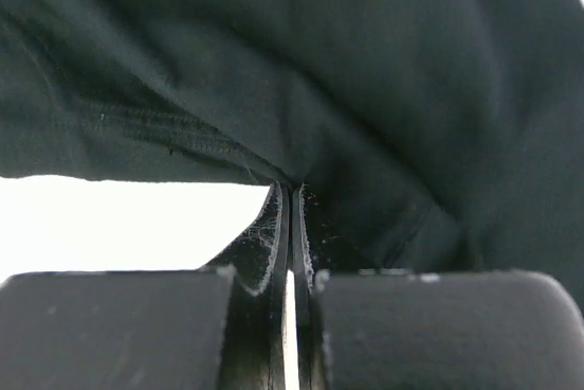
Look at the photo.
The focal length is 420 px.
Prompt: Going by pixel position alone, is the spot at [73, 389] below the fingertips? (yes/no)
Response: yes

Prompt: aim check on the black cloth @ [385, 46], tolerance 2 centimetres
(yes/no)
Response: no

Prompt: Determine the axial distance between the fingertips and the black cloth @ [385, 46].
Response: 2.7 centimetres

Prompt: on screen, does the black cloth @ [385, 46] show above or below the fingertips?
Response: above

